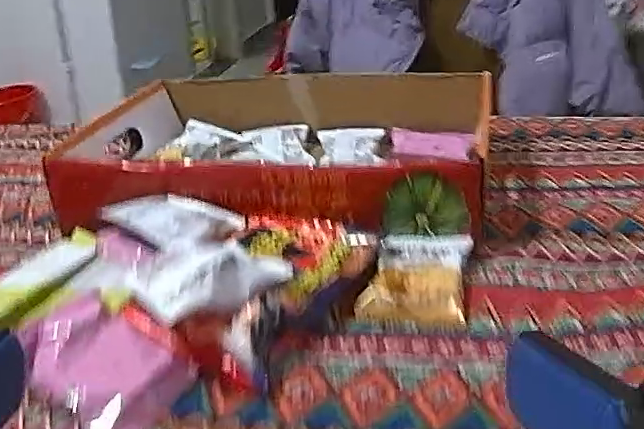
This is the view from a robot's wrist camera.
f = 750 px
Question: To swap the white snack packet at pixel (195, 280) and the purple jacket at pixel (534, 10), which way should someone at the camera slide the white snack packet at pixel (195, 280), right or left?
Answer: right

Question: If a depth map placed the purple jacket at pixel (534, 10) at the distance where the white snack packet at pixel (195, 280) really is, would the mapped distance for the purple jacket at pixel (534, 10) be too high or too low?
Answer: too low

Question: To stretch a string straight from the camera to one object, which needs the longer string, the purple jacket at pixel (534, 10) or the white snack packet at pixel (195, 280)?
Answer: the purple jacket

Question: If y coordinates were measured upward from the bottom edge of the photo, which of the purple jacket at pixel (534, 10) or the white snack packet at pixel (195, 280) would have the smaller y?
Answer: the white snack packet

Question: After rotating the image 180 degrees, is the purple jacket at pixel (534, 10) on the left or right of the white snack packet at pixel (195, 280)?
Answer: left

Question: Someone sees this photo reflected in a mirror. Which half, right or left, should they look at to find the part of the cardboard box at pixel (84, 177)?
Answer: right

